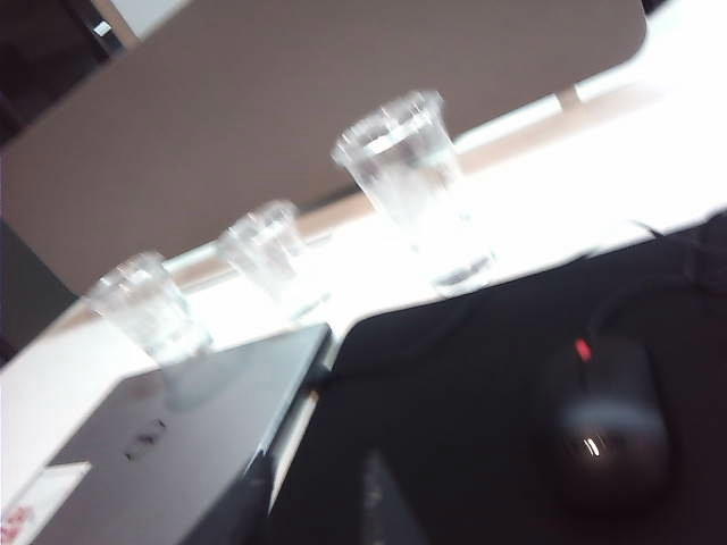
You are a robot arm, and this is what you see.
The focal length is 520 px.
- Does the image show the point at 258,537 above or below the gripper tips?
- below
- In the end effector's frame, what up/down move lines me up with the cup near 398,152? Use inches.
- down by 1.6 in
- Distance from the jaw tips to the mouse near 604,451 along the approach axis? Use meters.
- 0.088 m
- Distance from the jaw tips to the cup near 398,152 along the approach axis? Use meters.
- 0.298 m
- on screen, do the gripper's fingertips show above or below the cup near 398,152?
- below
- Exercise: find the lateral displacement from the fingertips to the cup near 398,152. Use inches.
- right by 0.9 in
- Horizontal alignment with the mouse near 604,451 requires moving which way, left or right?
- right
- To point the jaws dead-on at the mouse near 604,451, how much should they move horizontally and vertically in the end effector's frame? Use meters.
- right by 0.107 m / down by 0.099 m
